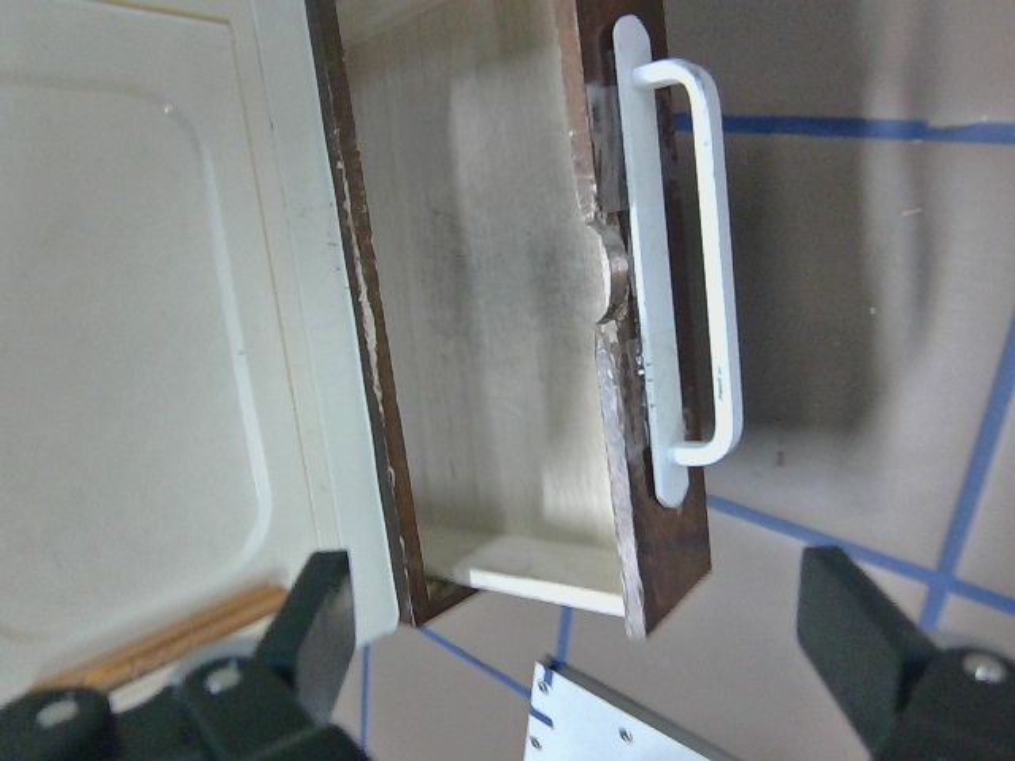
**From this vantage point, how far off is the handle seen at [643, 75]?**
29.2 centimetres.

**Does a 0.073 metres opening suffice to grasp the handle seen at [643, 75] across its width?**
Yes.

